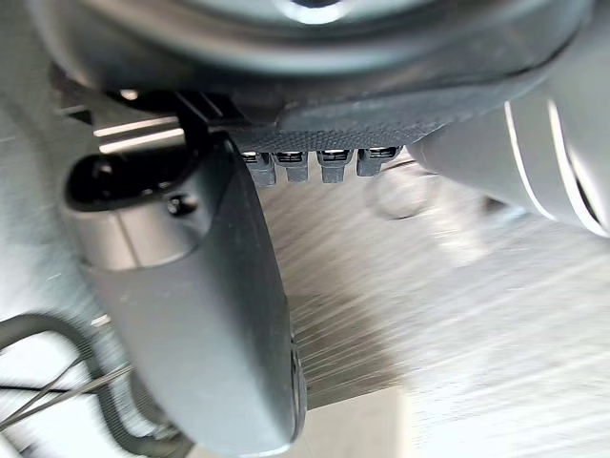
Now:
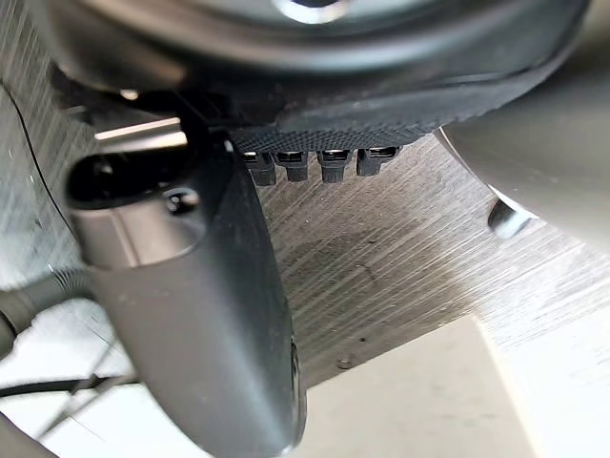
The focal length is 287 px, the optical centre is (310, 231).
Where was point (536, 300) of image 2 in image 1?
[456, 385]
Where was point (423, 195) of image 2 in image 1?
[360, 274]
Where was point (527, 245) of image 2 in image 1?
[447, 334]
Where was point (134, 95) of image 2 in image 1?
on the gripper
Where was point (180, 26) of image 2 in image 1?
on the gripper
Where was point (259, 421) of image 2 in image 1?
on the gripper
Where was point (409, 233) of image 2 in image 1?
[347, 304]
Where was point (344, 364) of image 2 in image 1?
hidden
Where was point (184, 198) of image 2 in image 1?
on the gripper
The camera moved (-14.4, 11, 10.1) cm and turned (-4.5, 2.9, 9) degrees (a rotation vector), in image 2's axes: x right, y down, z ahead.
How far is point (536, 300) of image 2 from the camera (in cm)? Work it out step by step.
Same point in image 1: (456, 385)
Lens distortion: small
Without the rotation = (456, 385) rotated by (4.5, -2.9, -9) degrees = (453, 332)
Parallax in x = 453 − 536 = -83 px
Pixels from centre = 453 − 310 = 143 px
Depth = (focal length × move right − pixels from centre × move ahead) ÷ parallax = (287 × (-14.4) − 143 × 10.1) ÷ (-83) = (-4132.8 − 1444.3) ÷ (-83) = -5577.1 ÷ (-83) = 67.2 cm
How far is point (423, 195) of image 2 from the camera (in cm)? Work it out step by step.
Same point in image 1: (360, 274)
Lens distortion: small
Without the rotation = (360, 274) rotated by (4.5, -2.9, -9) degrees = (349, 244)
Parallax in x = 349 − 423 = -74 px
Pixels from centre = 349 − 310 = 39 px
Depth = (focal length × move right − pixels from centre × move ahead) ÷ parallax = (287 × (-14.4) − 39 × 10.1) ÷ (-74) = (-4132.8 − 393.9) ÷ (-74) = -4526.7 ÷ (-74) = 61.2 cm
